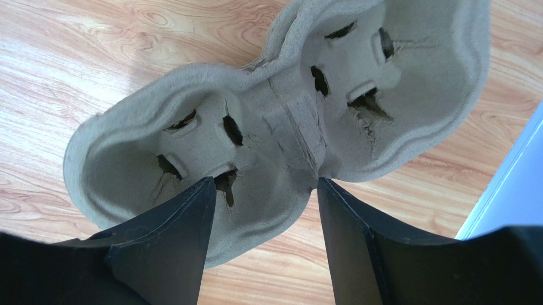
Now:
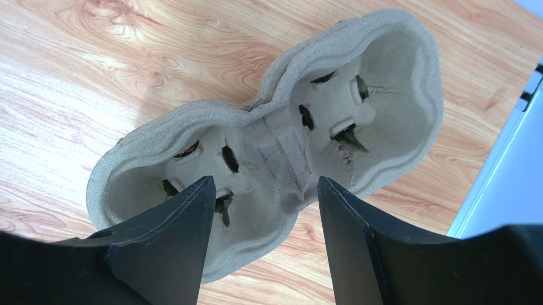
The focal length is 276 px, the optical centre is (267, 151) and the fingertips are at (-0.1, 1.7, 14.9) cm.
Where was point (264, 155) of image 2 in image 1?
[270, 125]
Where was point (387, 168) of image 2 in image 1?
[415, 139]
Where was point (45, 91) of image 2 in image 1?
[24, 62]
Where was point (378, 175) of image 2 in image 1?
[405, 147]
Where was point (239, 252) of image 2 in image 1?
[245, 235]
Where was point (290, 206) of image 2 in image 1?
[302, 184]
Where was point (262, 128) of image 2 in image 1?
[267, 92]
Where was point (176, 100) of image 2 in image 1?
[169, 64]
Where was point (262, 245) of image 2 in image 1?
[270, 227]
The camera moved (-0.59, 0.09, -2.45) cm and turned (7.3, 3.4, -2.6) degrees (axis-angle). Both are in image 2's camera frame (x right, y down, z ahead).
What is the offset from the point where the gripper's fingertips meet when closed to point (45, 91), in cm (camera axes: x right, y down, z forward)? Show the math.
Same point in image 1: (24, 62)
Lens distortion: small
With the camera's turn undone = (24, 62) rotated by (-7.3, -3.4, 2.6) degrees = (7, 84)
Disparity in x = 7 - 45 = -38 px
Pixels from centre = 7 - 267 = -260 px
Depth = (focal length × move right - pixels from centre × move ahead) / disparity = (276 × (-0.59) - (-260) × (-2.45)) / (-38) = (-162.84 - 637) / (-38) = -799.84 / (-38) = 21.0 cm
Right of the camera ≈ -17.1 cm
Down from the camera ≈ -4.7 cm
Offset = (right, down, depth) - fingertips = (-17.1, -4.7, 21.0) - (-0.1, 1.7, 14.9) = (-17.0, -6.4, 6.1) cm
Would closing now pinch that exact spot? no
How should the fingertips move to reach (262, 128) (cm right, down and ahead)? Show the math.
Same point in image 1: (267, 92)
Lens distortion: small
With the camera's turn undone = (267, 92) rotated by (-7.3, -3.4, 2.6) degrees = (253, 128)
Disparity in x = 253 - 262 = -9 px, too small to triangulate
Depth ≈ 15.1 cm
Right of the camera = (x - centre x) × depth / focal length = (262 - 267) × 15.1 / 276 = -0.3 cm
Down from the camera = (y - centre y) × depth / focal length = (128 - 151) × 15.1 / 276 = -1.3 cm
Offset = (right, down, depth) - fingertips = (-0.3, -1.3, 15.1) - (-0.1, 1.7, 14.9) = (-0.2, -3.0, 0.2) cm
Would closing now pinch that exact spot? no
